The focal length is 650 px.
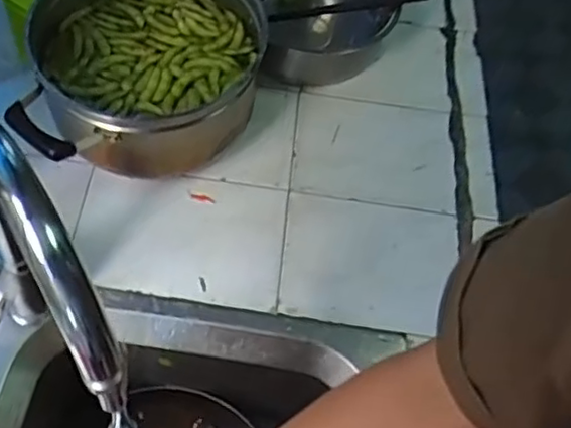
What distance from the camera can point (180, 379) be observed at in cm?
72.0

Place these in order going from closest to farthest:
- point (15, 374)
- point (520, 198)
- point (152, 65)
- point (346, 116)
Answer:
point (15, 374) < point (152, 65) < point (346, 116) < point (520, 198)

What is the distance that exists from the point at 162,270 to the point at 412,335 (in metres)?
0.26

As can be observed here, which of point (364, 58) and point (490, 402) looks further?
point (364, 58)

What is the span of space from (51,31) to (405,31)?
0.48 meters

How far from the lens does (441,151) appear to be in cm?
80.6

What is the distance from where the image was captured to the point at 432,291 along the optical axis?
70.2 centimetres

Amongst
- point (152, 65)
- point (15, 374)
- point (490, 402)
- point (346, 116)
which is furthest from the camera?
point (346, 116)

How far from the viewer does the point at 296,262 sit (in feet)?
2.31

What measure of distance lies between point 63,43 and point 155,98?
125 millimetres

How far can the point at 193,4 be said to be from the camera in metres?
0.75

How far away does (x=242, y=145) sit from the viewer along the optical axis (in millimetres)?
771

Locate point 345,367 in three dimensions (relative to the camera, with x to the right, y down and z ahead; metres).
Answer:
(0.057, 0.147, 0.648)

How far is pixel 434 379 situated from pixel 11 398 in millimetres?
394

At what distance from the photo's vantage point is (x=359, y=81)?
83.5 cm

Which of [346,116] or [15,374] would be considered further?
[346,116]

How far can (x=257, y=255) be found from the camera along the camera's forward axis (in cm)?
69.8

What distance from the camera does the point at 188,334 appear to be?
0.65 m

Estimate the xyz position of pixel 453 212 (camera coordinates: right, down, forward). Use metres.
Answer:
(0.187, -0.002, 0.760)

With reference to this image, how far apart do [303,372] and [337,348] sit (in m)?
0.04

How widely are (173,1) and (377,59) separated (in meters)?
0.27

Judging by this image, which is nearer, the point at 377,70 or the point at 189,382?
the point at 189,382

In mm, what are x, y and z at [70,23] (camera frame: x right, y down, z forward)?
(-243, -216, 712)
